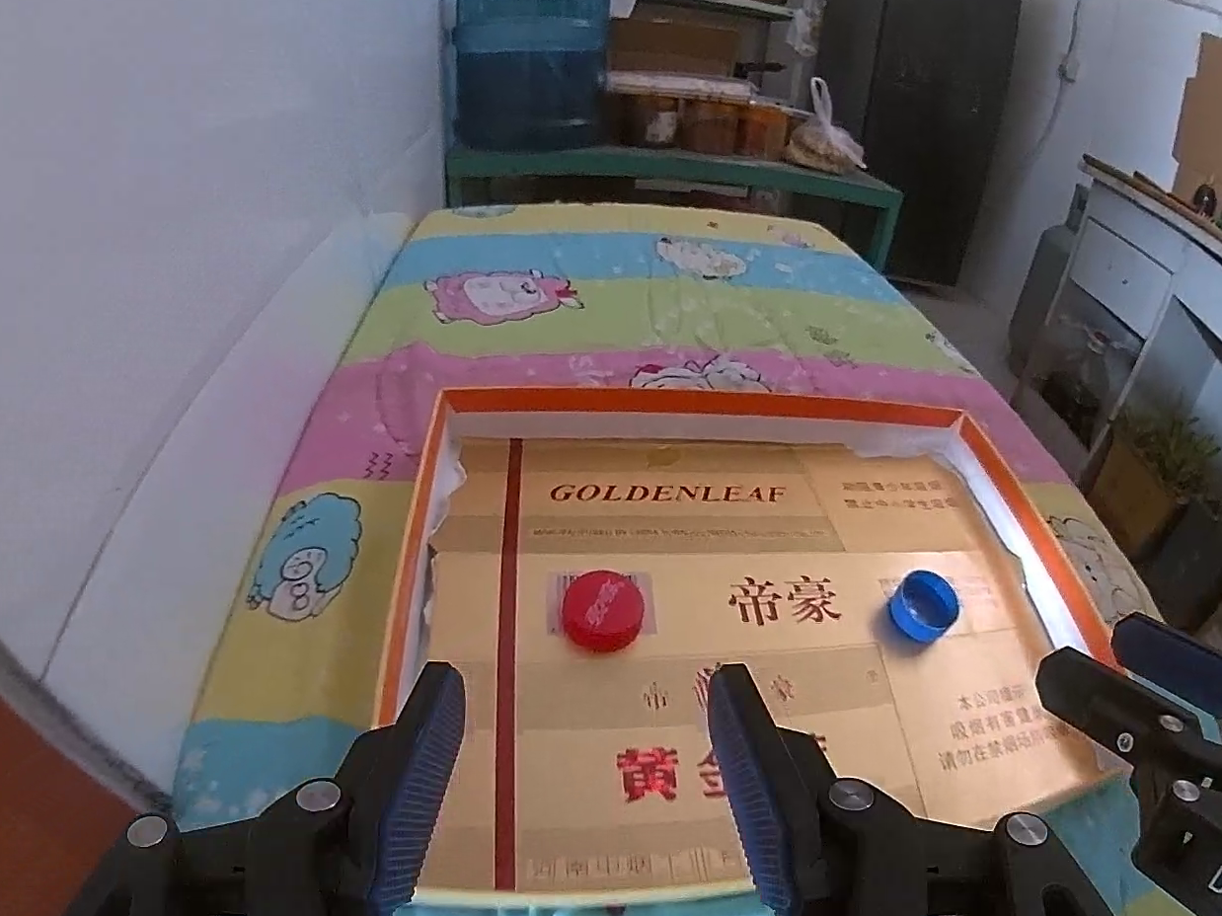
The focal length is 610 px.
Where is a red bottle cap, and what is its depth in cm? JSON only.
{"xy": [604, 609], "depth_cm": 22.0}
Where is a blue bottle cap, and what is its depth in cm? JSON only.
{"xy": [921, 605], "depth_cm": 23.7}
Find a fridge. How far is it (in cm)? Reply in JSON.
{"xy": [930, 91], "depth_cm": 141.0}
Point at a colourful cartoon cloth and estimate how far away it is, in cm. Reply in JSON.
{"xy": [604, 306], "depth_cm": 44.2}
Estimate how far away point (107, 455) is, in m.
0.151
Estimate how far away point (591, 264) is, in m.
0.505
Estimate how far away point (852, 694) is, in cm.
21.4
